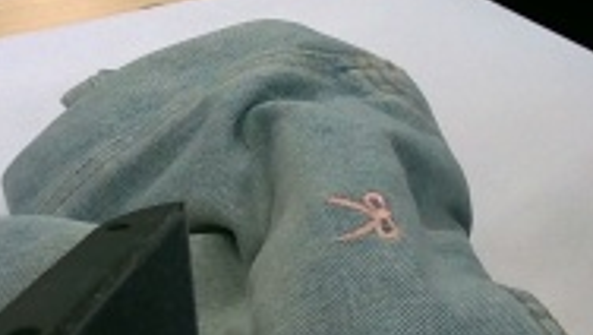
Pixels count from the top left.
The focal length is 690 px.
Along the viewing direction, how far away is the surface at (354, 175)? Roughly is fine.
18 cm
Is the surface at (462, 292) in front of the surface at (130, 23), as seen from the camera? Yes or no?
yes
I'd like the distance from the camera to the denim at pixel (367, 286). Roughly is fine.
16 cm
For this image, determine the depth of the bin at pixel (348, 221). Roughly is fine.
not in view
